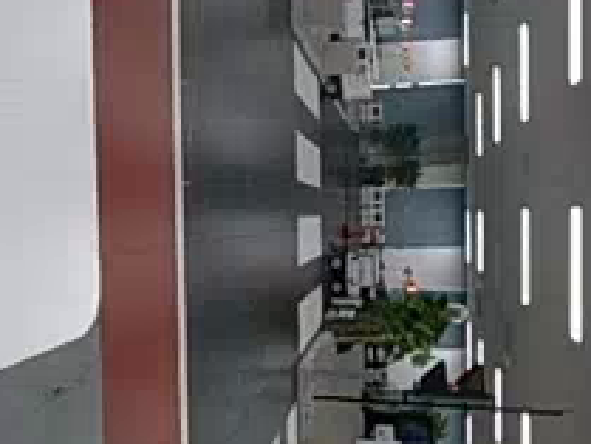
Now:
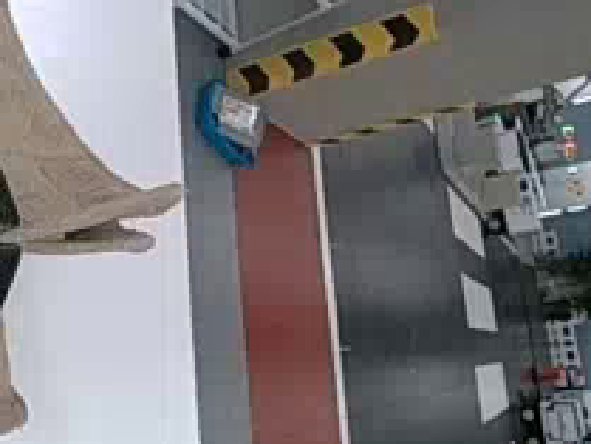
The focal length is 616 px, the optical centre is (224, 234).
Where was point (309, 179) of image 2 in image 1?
[167, 11]
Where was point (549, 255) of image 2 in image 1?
[373, 125]
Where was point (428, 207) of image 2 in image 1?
[275, 65]
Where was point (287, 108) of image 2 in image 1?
out of view
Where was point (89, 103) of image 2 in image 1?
out of view
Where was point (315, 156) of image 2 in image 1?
out of view
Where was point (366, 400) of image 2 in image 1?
[201, 232]
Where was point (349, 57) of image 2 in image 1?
out of view
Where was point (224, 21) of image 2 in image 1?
out of view
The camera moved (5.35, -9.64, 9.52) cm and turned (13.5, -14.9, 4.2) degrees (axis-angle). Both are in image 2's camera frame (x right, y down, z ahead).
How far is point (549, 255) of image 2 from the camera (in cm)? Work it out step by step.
Same point in image 1: (373, 125)
Lens distortion: small
Corrected for the turn = (373, 125) rotated by (-13.5, 14.9, -4.2) degrees = (551, 251)
Parallax in y = 251 - 255 = -4 px, too small to triangulate
Depth by eye: about 1303.9 cm
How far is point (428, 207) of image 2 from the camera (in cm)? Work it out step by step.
Same point in image 1: (275, 65)
Lens distortion: small
Corrected for the turn = (275, 65) rotated by (-13.5, 14.9, -4.2) degrees = (431, 201)
Parallax in y = 201 - 207 = -6 px, too small to triangulate
Depth by eye: about 560.5 cm
